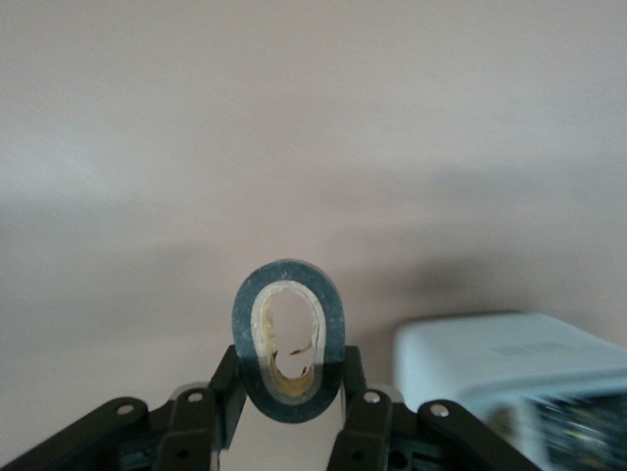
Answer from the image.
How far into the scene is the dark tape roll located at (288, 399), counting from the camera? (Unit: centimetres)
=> 14.7 cm
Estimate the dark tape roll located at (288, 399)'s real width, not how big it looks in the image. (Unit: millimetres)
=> 43 mm
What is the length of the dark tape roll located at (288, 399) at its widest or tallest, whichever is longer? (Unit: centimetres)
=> 6.3 cm
